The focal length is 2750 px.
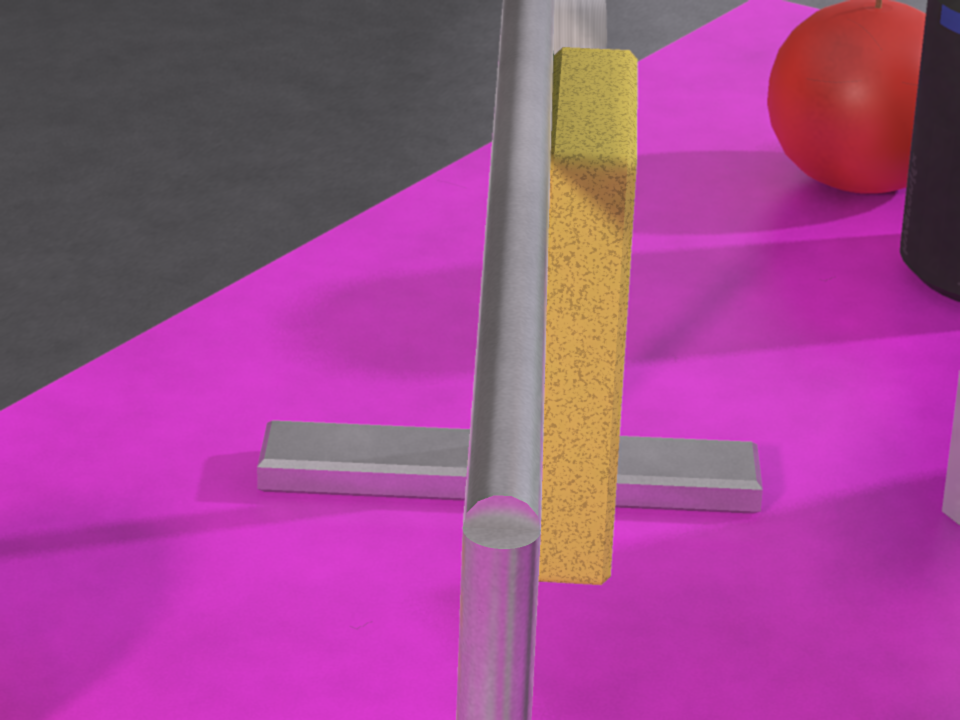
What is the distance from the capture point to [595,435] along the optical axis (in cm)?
60.4

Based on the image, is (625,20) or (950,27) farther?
(625,20)

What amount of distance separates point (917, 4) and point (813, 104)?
112.33 inches

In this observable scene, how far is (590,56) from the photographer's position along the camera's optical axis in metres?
0.63

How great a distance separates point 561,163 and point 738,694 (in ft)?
0.83

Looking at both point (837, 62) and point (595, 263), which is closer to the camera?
point (595, 263)

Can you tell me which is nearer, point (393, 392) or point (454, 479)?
point (454, 479)

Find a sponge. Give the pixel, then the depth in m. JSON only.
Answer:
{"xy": [586, 307], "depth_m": 0.591}

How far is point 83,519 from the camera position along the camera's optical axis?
85.6 cm

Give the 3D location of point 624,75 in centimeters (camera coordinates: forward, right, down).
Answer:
(61.9, 3.3, -6.4)

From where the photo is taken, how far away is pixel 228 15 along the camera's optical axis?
3.72 meters

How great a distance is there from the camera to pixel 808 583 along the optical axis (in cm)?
83.6

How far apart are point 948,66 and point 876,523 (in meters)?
0.20

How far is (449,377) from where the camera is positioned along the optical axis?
3.121 ft

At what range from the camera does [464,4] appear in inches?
149.32

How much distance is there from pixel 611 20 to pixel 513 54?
3.20 m

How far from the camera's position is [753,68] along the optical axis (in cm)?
123.3

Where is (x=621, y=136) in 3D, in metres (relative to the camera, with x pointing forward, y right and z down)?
(0.586, 0.030, -0.048)
